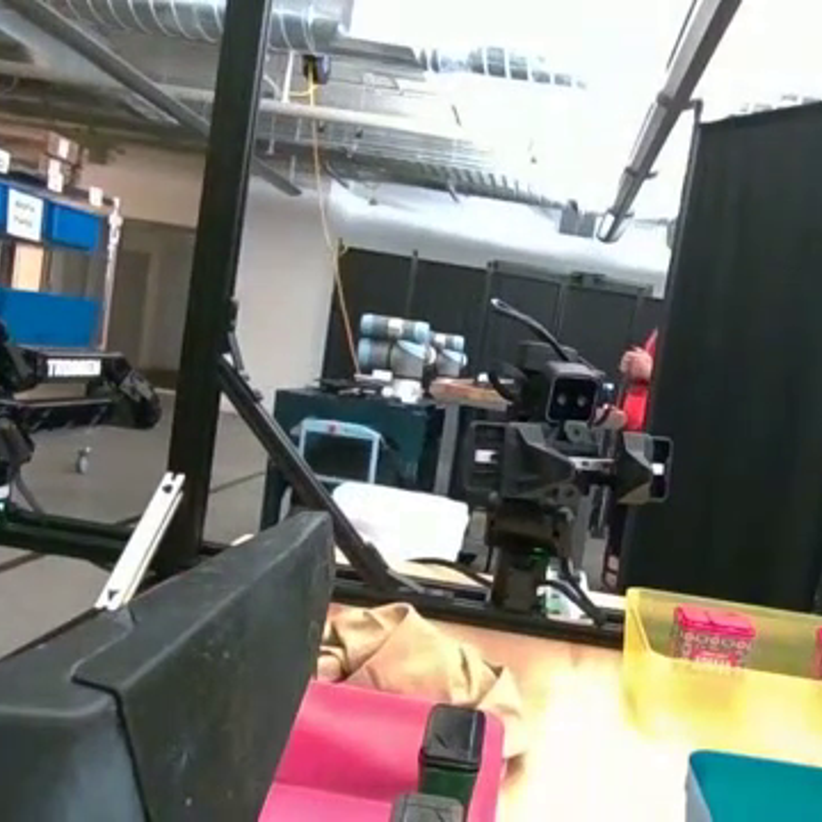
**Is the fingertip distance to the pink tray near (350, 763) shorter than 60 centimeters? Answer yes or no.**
Yes.

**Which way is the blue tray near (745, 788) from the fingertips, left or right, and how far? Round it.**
13 centimeters to the right.

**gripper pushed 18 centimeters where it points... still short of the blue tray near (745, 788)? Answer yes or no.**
Yes.

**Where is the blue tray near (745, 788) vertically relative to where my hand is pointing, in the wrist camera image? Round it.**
30 centimeters down.

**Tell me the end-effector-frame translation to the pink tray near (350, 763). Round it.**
11 centimeters to the left / 30 centimeters down / 24 centimeters forward.

